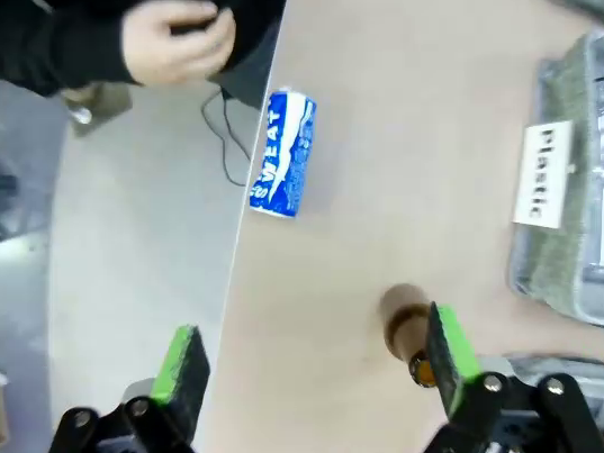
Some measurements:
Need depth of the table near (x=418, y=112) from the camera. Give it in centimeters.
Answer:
42.4 centimeters
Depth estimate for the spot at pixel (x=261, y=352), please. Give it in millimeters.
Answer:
458 millimeters
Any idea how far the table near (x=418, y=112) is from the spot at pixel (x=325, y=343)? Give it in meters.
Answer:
0.277 meters
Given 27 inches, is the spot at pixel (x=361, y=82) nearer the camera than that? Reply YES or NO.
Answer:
YES
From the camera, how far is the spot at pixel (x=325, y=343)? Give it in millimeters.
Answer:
446 millimeters
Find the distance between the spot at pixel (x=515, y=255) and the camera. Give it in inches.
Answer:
16.2 inches
